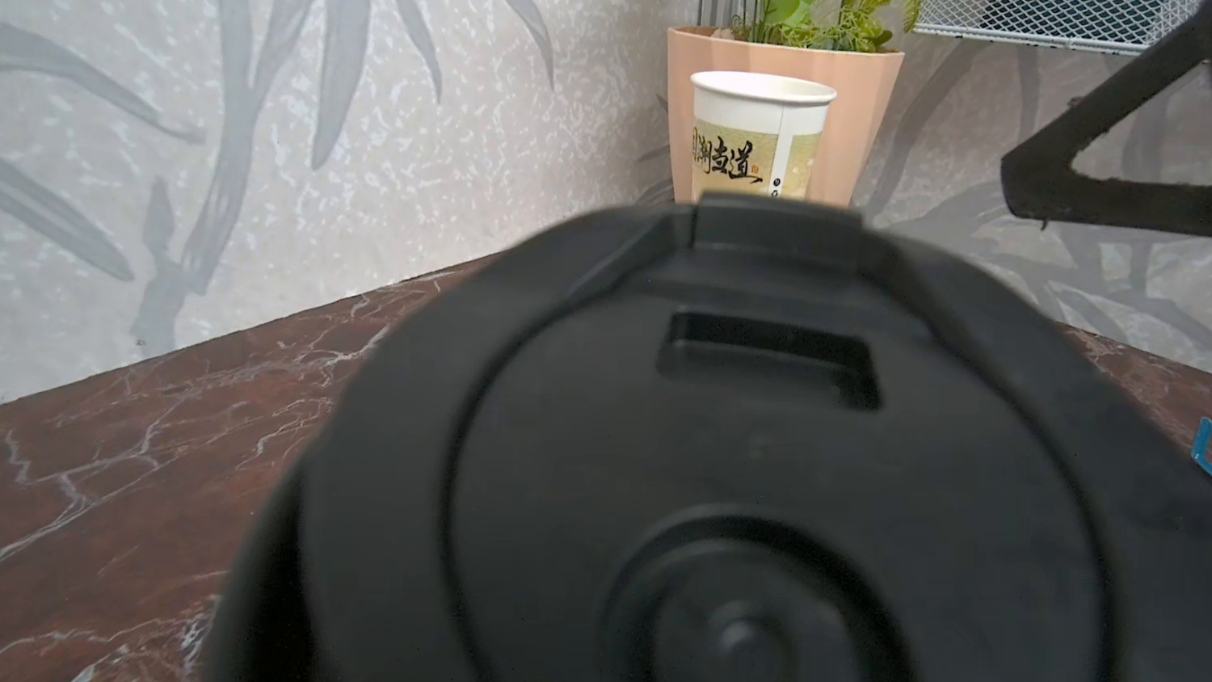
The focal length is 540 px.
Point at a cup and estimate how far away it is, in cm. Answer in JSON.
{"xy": [757, 113], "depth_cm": 31.0}
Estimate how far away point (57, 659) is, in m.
0.205
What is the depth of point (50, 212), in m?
0.320
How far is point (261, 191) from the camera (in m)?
0.396
